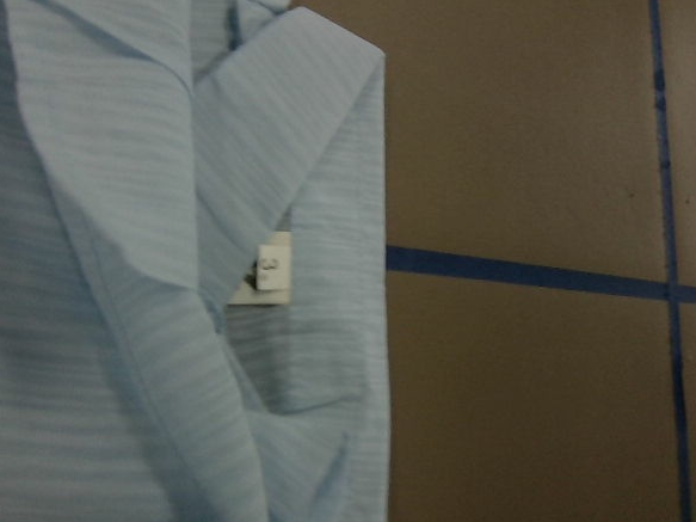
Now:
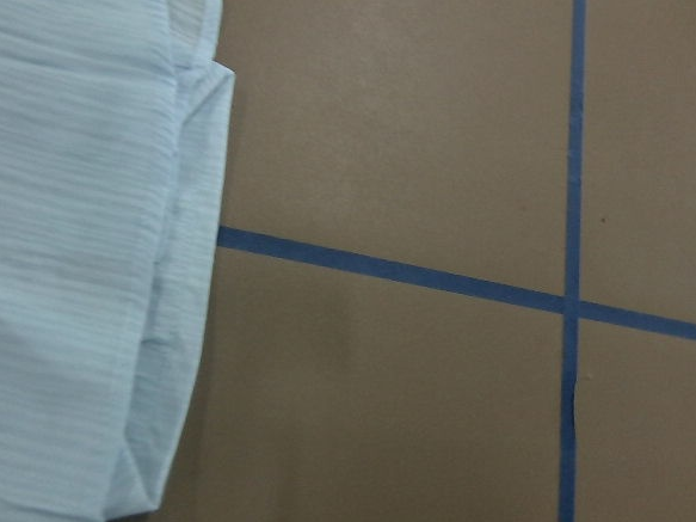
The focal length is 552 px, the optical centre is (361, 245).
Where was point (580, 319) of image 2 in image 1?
[681, 304]
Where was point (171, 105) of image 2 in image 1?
[322, 98]
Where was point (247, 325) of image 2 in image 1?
[429, 359]
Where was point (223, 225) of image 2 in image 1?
[391, 244]
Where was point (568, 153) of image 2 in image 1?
[658, 135]
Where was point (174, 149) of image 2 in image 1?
[334, 156]
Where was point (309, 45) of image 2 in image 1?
[440, 17]
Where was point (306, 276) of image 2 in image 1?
[473, 294]
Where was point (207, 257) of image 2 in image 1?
[385, 287]
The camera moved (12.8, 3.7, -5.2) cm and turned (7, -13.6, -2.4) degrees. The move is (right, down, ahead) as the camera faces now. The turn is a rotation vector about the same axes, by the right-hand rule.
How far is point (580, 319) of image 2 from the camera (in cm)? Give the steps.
Same point in image 1: (681, 304)
Lens distortion: small
Without the rotation = (681, 304) rotated by (-7, 13.6, 2.4) degrees = (895, 413)
Shift in x = 895 - 580 = 315 px
Pixels from centre = 895 - 361 = 534 px
Depth = (focal length * move right - pixels from centre * move ahead) / shift = (552 * 12.8 - 534 * (-5.2)) / 315 = (7065.6 - (-2776.8)) / 315 = 9842.4 / 315 = 31.2 cm
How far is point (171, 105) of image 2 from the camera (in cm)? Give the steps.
Same point in image 1: (322, 98)
Lens distortion: small
Without the rotation = (322, 98) rotated by (-7, 13.6, 2.4) degrees = (458, 168)
Shift in x = 458 - 171 = 287 px
Pixels from centre = 458 - 361 = 97 px
Depth = (focal length * move right - pixels from centre * move ahead) / shift = (552 * 12.8 - 97 * (-5.2)) / 287 = (7065.6 - (-504.4)) / 287 = 7570 / 287 = 26.4 cm
